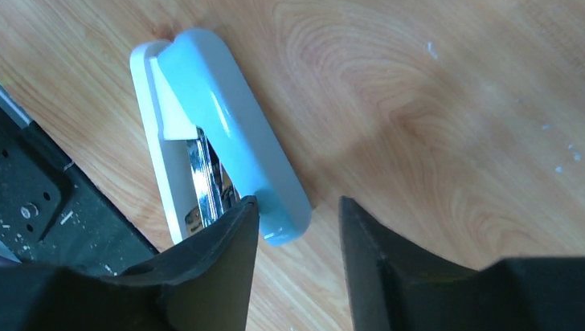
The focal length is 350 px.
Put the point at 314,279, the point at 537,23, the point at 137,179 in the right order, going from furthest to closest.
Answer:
the point at 137,179
the point at 314,279
the point at 537,23

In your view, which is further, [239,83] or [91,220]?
[91,220]

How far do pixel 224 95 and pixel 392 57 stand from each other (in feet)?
0.23

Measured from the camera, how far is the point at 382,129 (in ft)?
0.49

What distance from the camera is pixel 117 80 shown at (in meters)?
0.19

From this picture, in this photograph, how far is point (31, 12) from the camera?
0.656 feet

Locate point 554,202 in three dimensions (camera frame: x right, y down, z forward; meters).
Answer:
(0.106, 0.015, 0.135)

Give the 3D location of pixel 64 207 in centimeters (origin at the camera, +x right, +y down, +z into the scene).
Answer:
(-15.8, 2.9, 24.2)

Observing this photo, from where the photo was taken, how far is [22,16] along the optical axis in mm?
203

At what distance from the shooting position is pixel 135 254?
236mm

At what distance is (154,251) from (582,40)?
246mm

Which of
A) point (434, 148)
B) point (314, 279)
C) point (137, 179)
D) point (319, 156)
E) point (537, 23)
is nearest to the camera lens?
point (537, 23)

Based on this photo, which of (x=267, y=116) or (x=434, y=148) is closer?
(x=434, y=148)

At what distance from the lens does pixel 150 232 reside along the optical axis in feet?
0.74

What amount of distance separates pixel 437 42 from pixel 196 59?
0.316 ft

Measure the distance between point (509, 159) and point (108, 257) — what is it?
25.4 centimetres

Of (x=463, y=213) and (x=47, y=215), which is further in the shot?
(x=47, y=215)

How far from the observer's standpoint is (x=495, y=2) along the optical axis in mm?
120

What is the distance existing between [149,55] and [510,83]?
14.8 centimetres

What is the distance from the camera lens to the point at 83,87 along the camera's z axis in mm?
205

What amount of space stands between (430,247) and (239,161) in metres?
0.10

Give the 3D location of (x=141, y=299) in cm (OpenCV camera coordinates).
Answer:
(-2.0, 1.8, 4.7)

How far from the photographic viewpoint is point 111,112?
0.20m
